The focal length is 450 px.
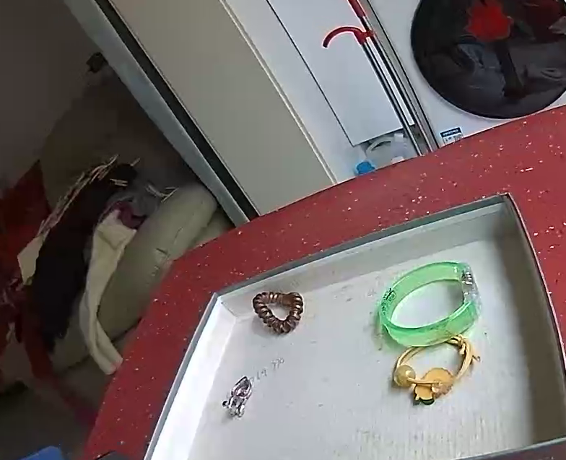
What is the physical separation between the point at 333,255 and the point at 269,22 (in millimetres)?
1095

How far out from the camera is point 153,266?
42.60 inches

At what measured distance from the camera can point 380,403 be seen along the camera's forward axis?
0.841ft

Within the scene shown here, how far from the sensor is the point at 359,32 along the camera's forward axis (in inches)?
41.02

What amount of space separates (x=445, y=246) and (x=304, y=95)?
3.335 ft

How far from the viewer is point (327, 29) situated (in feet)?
4.174

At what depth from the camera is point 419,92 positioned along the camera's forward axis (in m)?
1.269

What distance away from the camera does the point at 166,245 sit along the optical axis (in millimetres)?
1109

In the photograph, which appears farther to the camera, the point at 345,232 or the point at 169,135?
the point at 169,135

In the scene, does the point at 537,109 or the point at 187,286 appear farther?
the point at 537,109

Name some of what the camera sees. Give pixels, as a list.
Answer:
- shallow grey tray [556,363]
- green bangle [426,304]

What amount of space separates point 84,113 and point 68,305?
85.1 centimetres

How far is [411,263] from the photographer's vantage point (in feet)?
1.173

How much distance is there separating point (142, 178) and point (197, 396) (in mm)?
1181

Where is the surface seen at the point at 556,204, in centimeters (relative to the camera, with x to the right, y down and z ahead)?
(22.3, -3.4, 32.1)

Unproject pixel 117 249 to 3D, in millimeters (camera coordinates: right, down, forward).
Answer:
(-482, 34, 1237)

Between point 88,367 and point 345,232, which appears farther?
point 88,367

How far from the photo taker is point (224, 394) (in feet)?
1.163
